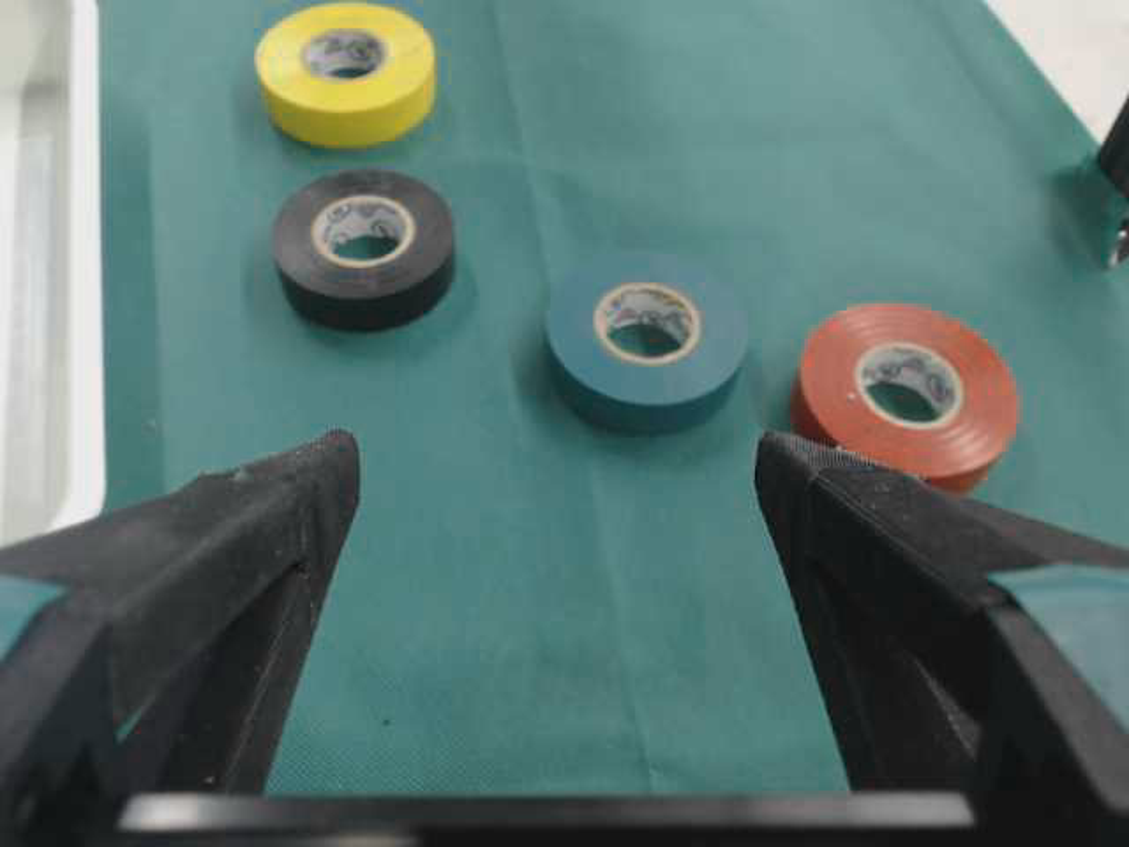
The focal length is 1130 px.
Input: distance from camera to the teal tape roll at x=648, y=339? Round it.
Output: ~42 centimetres
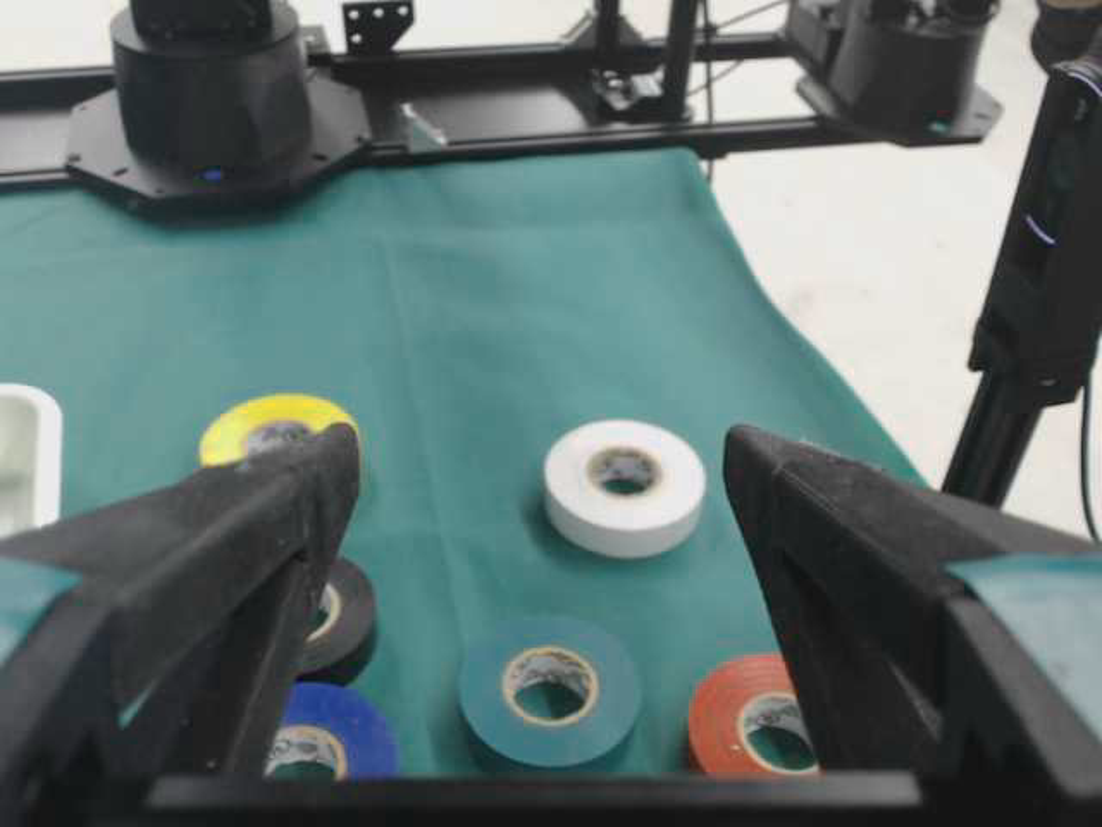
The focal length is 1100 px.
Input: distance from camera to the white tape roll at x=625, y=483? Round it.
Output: ~54 centimetres
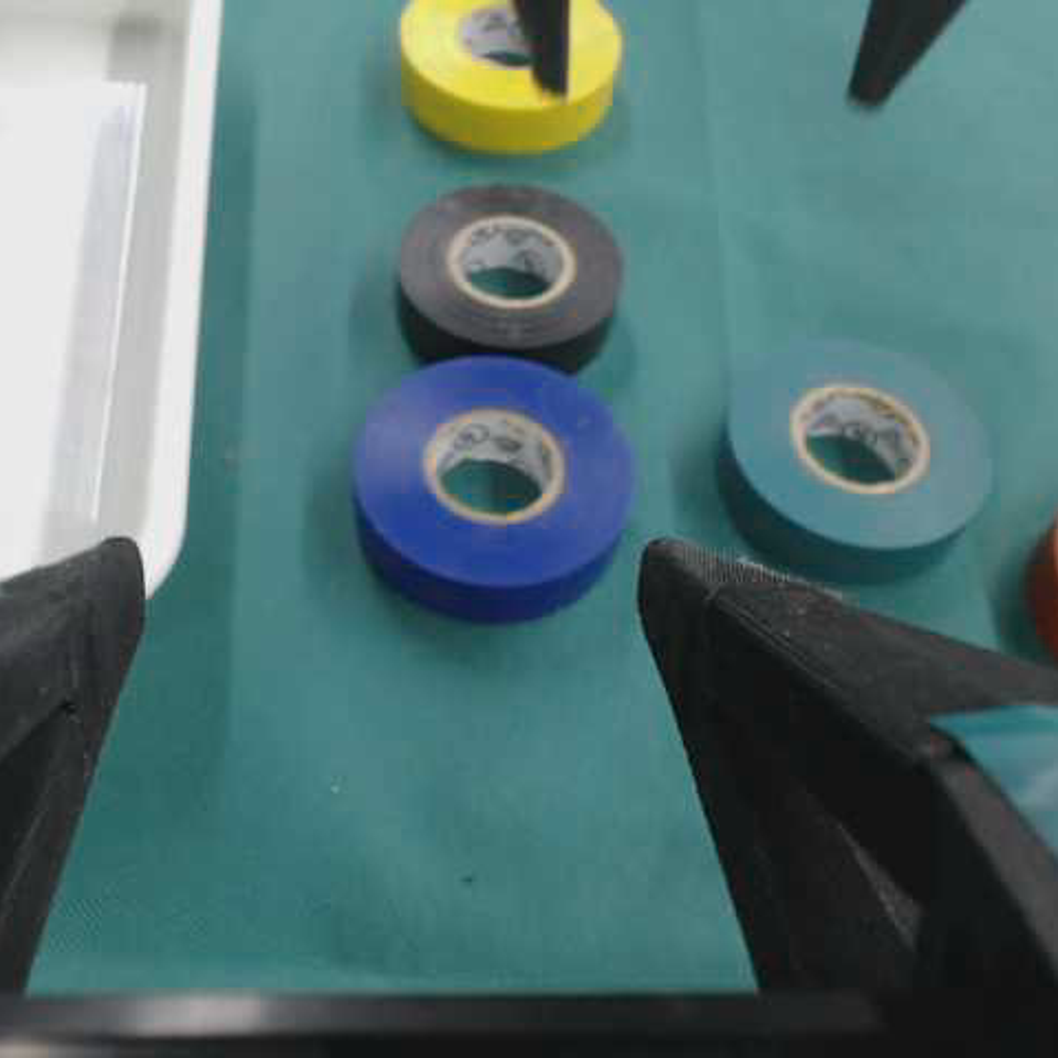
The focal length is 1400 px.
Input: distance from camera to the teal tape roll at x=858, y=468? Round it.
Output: ~39 centimetres
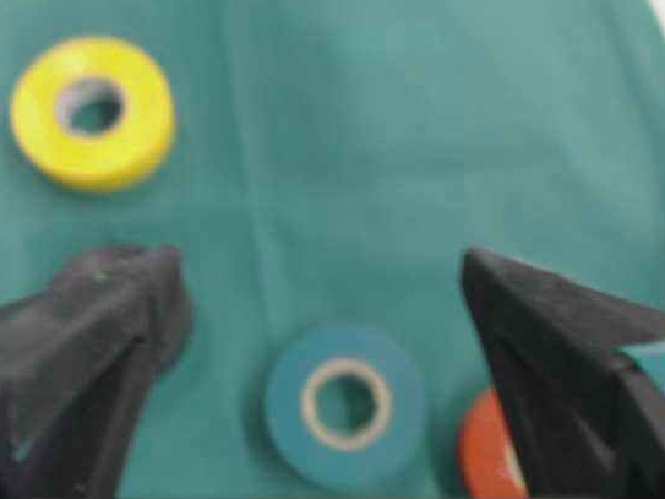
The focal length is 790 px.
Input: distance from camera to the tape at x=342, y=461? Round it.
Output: ~34 centimetres
